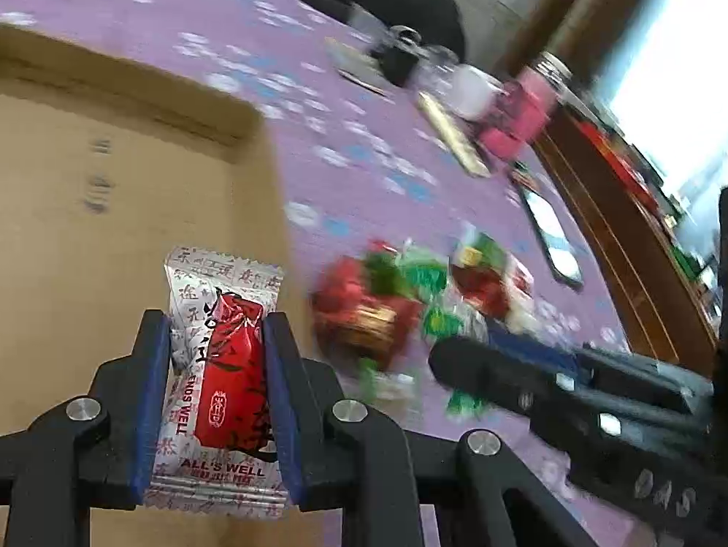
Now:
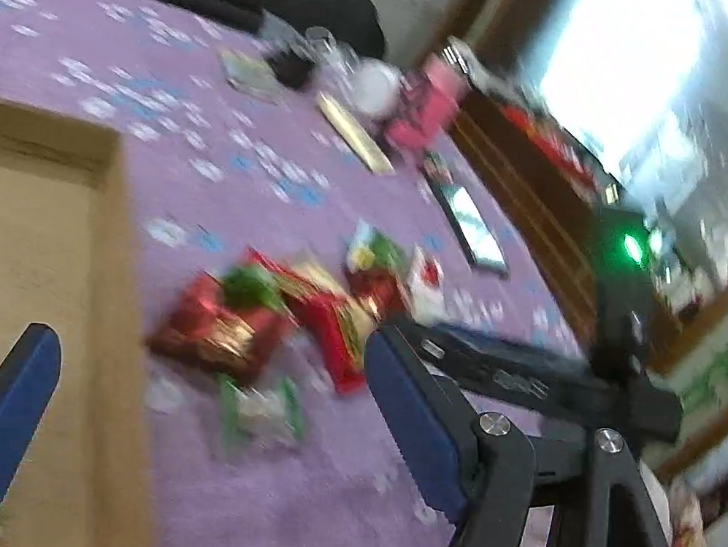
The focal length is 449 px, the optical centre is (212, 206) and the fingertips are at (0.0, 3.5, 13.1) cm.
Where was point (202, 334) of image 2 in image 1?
[347, 317]
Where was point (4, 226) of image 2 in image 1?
[143, 192]
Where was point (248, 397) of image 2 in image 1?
[385, 381]
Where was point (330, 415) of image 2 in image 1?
[445, 406]
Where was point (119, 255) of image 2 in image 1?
[272, 233]
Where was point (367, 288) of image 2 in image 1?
[474, 287]
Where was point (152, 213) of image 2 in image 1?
[288, 194]
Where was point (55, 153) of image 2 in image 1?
[193, 123]
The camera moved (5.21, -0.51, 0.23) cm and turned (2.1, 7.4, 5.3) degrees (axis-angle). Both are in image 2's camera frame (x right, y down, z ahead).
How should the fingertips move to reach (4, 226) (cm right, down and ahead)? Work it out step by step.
Match in image 1: (143, 192)
Lens distortion: too large to triangulate
Depth by eye: about 24.7 cm
Right of the camera: about -12.4 cm
Down from the camera: about 1.2 cm
From the fingertips = (right, down, depth) - fingertips = (-12.4, 1.2, 24.7) - (0.0, 3.5, 13.1) = (-12.4, -2.3, 11.6) cm
Between the fingers? no
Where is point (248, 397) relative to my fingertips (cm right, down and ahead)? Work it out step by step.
Match in image 1: (385, 381)
Lens distortion: too large to triangulate
Depth by eye: about 21.8 cm
Right of the camera: about 1.9 cm
Down from the camera: about 9.9 cm
From the fingertips = (right, down, depth) - fingertips = (1.9, 9.9, 21.8) - (0.0, 3.5, 13.1) = (1.9, 6.4, 8.7) cm
Between the fingers? no
